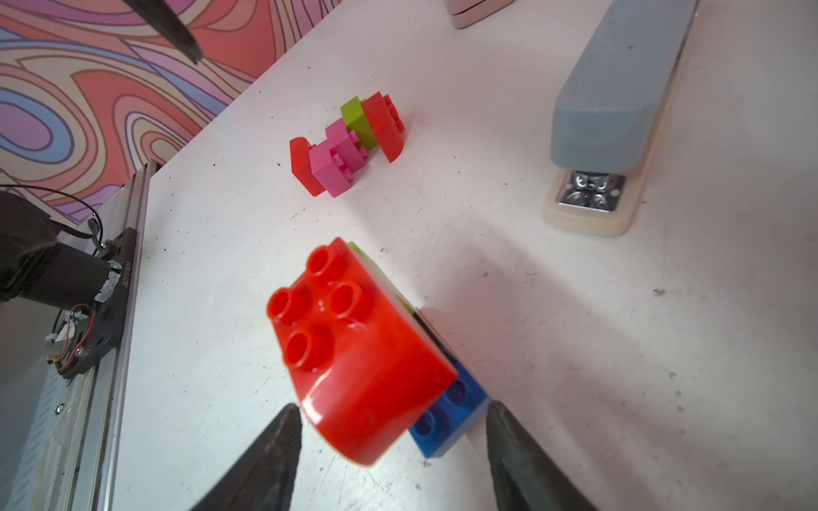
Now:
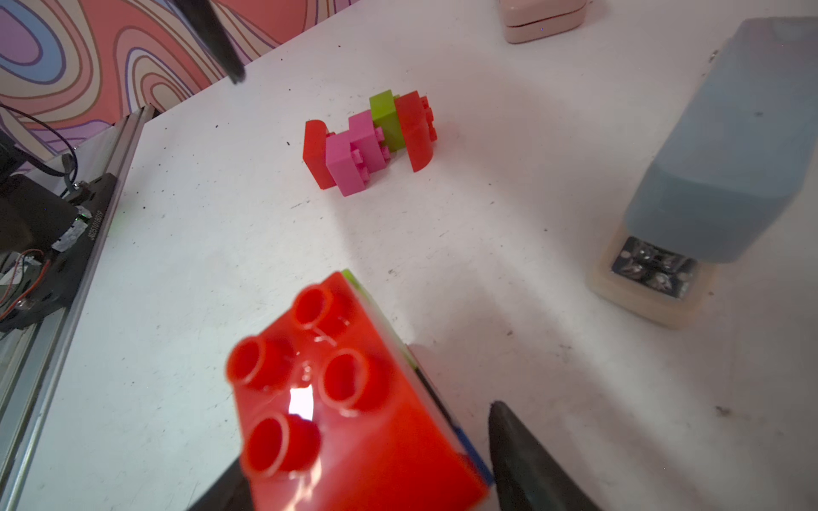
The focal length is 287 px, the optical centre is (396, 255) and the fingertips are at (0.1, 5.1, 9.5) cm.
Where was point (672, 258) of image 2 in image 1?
[604, 180]
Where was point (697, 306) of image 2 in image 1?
[632, 214]
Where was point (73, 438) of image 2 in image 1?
[145, 446]
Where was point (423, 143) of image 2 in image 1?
[392, 136]
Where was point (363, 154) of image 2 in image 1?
[343, 157]
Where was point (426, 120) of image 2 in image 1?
[391, 115]
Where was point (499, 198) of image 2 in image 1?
[464, 167]
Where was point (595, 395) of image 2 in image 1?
[558, 305]
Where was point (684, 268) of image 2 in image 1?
[617, 186]
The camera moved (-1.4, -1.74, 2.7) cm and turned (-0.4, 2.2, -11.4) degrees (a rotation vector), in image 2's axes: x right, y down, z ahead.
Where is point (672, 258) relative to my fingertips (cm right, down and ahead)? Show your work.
In image 1: (604, 180)
Lens distortion: small
Corrected for the turn = (604, 180) rotated by (0.4, -2.2, 11.4) degrees = (598, 220)
Shift in x = 598 - 672 = -74 px
Pixels from centre = 598 - 396 = 202 px
Depth = (focal length * move right - pixels from centre * move ahead) / shift = (287 * (-1.4) - 202 * 2.7) / (-74) = (-401.8 - 545.4) / (-74) = -947.2 / (-74) = 12.8 cm
Right of the camera = (x - centre x) * depth / focal length = (672 - 396) * 12.8 / 287 = 12.3 cm
Down from the camera = (y - centre y) * depth / focal length = (258 - 255) * 12.8 / 287 = 0.1 cm
Offset = (right, down, depth) - fingertips = (12.3, 0.1, 12.8) - (0.1, 5.1, 9.5) = (12.2, -5.0, 3.3) cm
Between the fingers? no
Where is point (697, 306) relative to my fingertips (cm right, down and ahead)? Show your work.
In image 1: (632, 214)
Lens distortion: small
Corrected for the turn = (632, 214) rotated by (0.4, -2.2, 11.4) degrees = (618, 258)
Shift in x = 618 - 697 = -79 px
Pixels from centre = 618 - 396 = 222 px
Depth = (focal length * move right - pixels from centre * move ahead) / shift = (287 * (-1.4) - 222 * 2.7) / (-79) = (-401.8 - 599.4) / (-79) = -1001.2 / (-79) = 12.7 cm
Right of the camera ≈ 13.4 cm
Down from the camera ≈ 2.1 cm
Offset = (right, down, depth) - fingertips = (13.4, 2.1, 12.7) - (0.1, 5.1, 9.5) = (13.3, -3.0, 3.2) cm
Between the fingers? no
